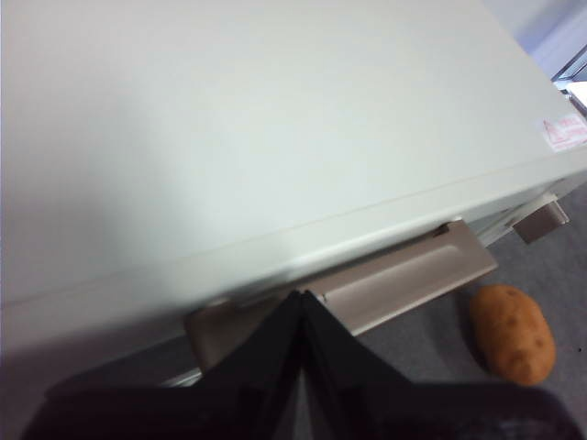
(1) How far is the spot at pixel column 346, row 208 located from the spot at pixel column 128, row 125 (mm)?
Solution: In the real scene, the spot at pixel column 346, row 208 and the spot at pixel column 128, row 125 are separated by 82 mm, point to point.
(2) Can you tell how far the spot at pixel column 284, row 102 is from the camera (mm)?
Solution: The z-distance from the camera to the spot at pixel column 284, row 102 is 178 mm.
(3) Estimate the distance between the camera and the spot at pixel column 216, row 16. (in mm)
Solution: The camera is separated from the spot at pixel column 216, row 16 by 195 mm.
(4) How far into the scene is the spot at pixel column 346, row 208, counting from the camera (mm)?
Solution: From the lens, the spot at pixel column 346, row 208 is about 156 mm away.
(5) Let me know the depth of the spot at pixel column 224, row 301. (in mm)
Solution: Judging by eye, the spot at pixel column 224, row 301 is 131 mm from the camera.
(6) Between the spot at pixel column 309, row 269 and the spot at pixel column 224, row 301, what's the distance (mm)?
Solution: Measured point to point, the spot at pixel column 309, row 269 and the spot at pixel column 224, row 301 are 32 mm apart.
